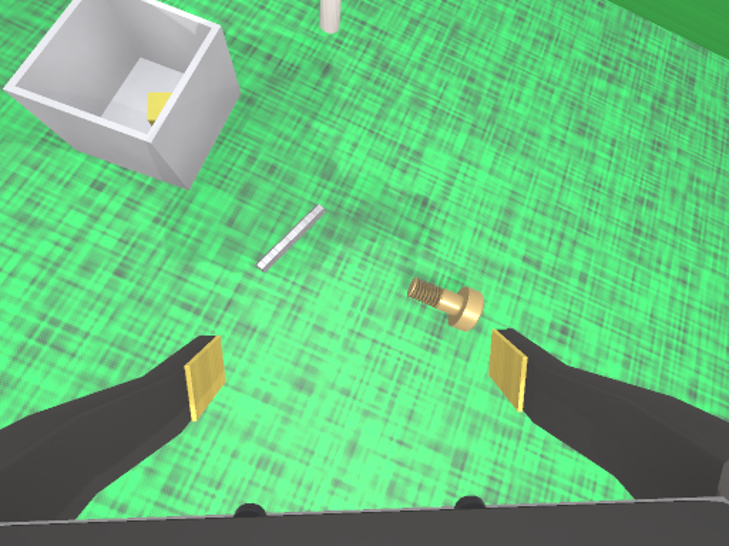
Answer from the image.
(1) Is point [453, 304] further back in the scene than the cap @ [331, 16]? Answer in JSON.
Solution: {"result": false}
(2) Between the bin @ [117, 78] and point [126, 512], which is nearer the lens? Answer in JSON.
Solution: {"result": "point [126, 512]"}
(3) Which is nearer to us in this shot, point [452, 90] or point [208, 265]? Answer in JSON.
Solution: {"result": "point [208, 265]"}
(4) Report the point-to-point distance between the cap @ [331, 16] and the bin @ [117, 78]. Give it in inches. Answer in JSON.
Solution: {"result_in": 6.9}
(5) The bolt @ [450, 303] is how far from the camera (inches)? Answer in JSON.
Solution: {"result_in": 8.8}
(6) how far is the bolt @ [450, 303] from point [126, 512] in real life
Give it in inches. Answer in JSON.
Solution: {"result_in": 9.2}
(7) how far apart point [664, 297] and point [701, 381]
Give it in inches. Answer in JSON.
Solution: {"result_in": 2.8}
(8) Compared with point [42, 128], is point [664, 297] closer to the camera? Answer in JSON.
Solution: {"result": false}
